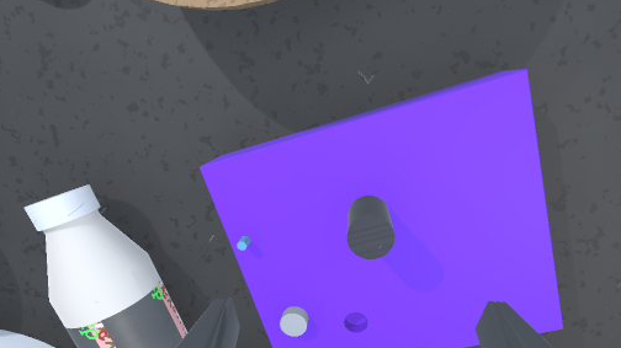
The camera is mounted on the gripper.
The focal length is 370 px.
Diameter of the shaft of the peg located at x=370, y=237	2 centimetres
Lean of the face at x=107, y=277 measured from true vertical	39 deg
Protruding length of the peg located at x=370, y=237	3 centimetres
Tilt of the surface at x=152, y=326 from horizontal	64 deg
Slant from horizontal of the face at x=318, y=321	0 deg
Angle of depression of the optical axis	75 deg
